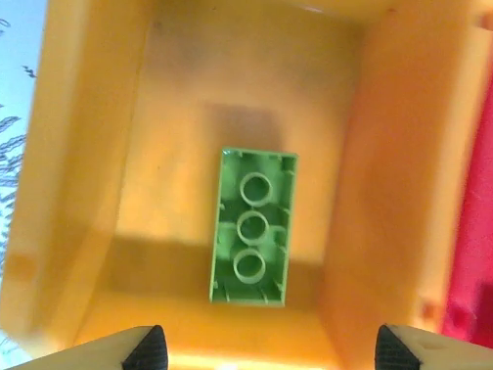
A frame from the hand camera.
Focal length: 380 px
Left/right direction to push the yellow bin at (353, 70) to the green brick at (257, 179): left.
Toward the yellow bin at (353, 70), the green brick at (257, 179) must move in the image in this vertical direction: up.
